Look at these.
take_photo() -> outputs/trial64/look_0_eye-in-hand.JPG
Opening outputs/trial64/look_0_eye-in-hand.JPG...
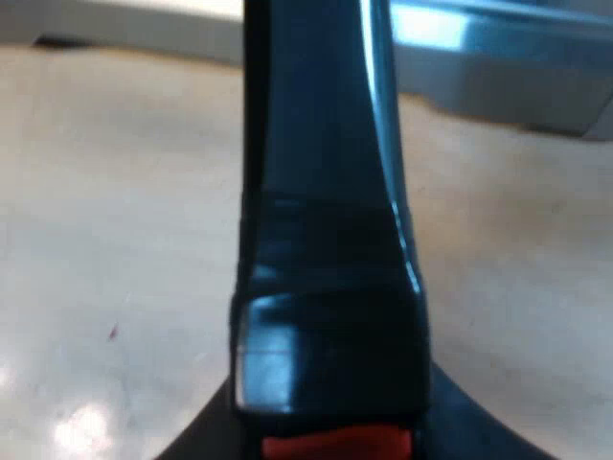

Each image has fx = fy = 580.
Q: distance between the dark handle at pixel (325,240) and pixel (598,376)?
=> 198 mm
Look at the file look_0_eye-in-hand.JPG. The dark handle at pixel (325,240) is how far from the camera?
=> 76 mm
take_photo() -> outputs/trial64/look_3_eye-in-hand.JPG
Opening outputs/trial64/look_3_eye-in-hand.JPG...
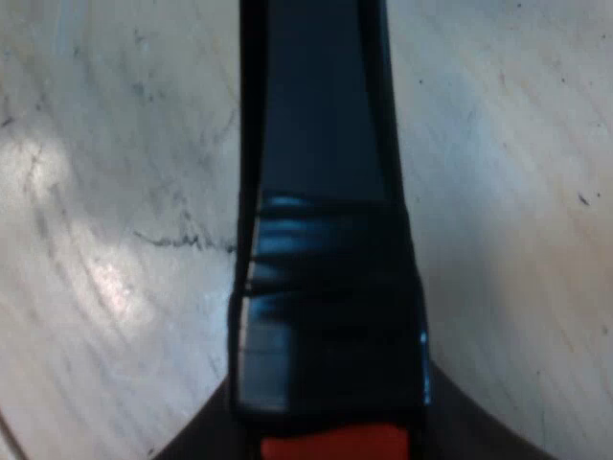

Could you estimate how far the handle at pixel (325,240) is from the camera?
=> 75 mm
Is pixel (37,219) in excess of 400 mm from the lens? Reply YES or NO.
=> NO
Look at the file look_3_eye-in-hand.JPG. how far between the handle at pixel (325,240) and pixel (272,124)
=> 17 mm
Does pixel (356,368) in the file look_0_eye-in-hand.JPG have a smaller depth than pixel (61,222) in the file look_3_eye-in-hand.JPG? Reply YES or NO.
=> YES
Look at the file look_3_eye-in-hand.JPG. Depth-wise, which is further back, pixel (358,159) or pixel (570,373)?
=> pixel (570,373)
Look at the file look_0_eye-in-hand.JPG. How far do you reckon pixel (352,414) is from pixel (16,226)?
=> 229 mm
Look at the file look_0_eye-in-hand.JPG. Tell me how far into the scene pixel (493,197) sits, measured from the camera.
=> 244 mm
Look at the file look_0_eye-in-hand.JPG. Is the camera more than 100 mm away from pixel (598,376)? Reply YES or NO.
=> YES
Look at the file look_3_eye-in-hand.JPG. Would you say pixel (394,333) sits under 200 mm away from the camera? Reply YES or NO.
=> YES
